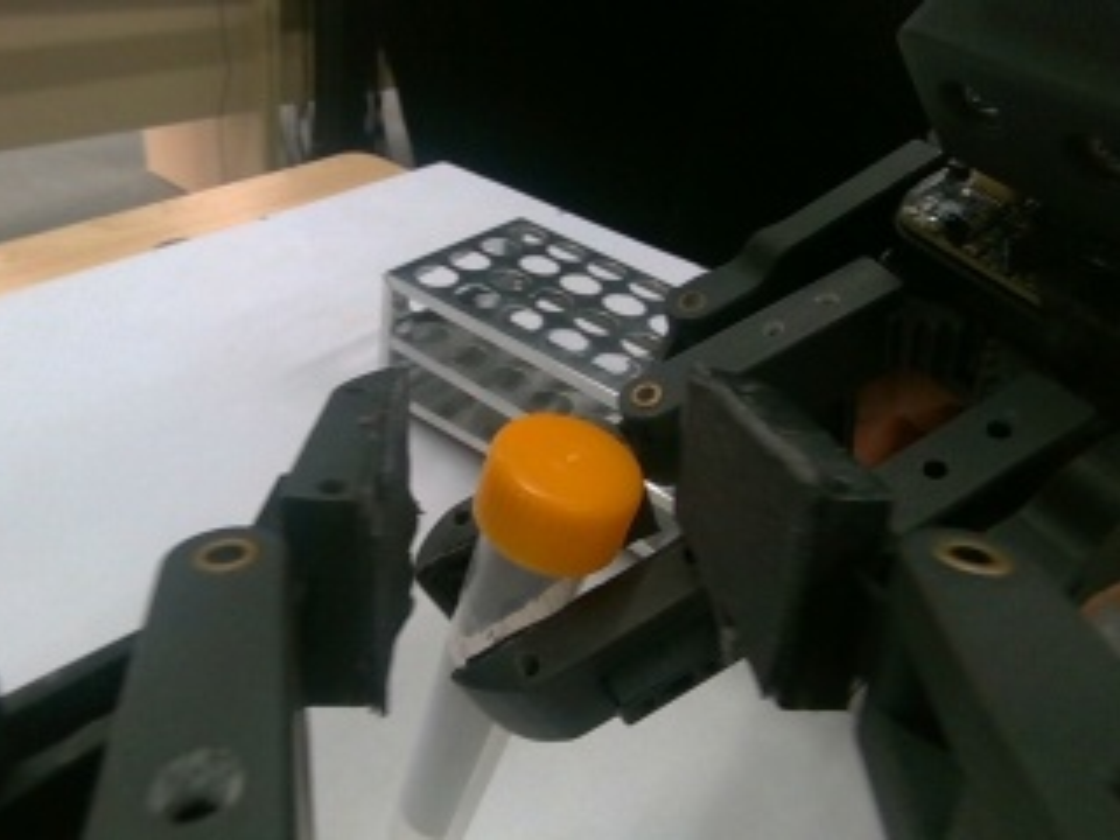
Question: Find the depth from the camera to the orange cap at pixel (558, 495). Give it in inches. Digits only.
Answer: 3.7

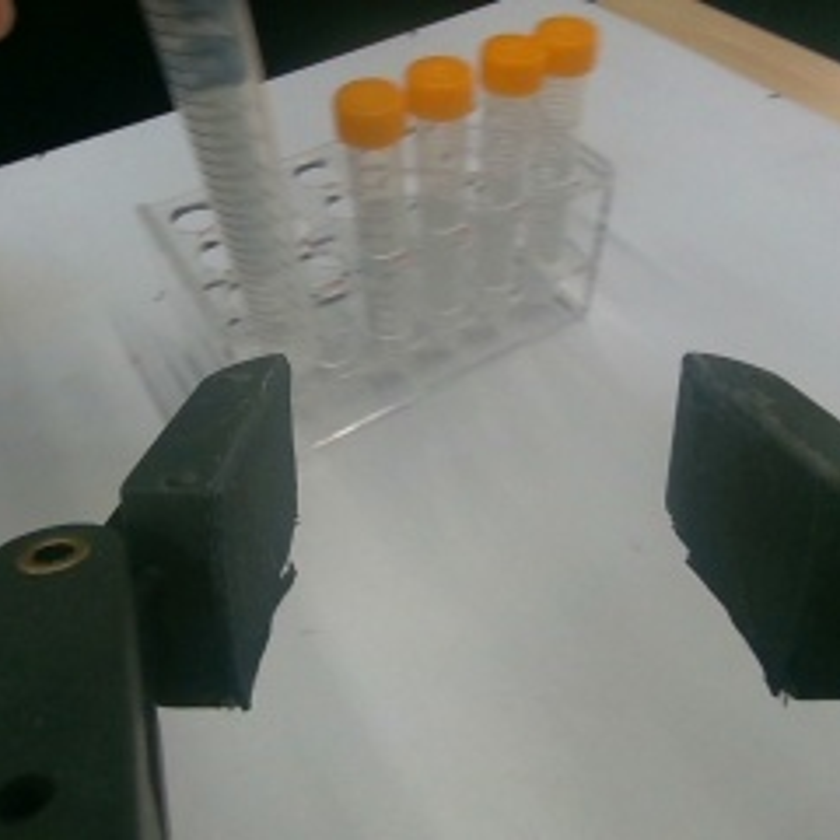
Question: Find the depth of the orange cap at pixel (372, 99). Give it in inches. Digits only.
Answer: 8.4

